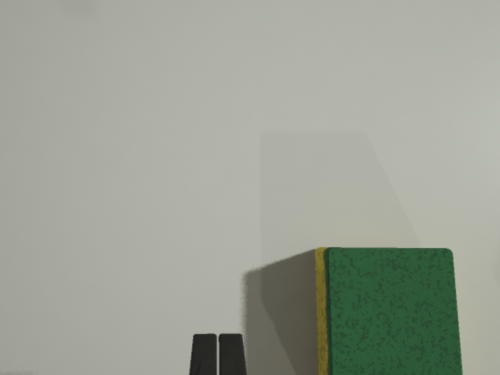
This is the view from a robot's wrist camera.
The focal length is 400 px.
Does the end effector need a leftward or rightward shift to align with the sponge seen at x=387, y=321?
right
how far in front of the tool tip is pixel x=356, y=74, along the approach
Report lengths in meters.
0.116 m
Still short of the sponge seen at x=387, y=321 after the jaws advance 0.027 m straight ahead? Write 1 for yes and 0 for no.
1
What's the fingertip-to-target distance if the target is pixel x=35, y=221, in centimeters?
14.3 cm
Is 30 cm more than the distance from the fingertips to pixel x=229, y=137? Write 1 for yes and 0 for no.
1
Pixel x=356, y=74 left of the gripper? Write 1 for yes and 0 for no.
0
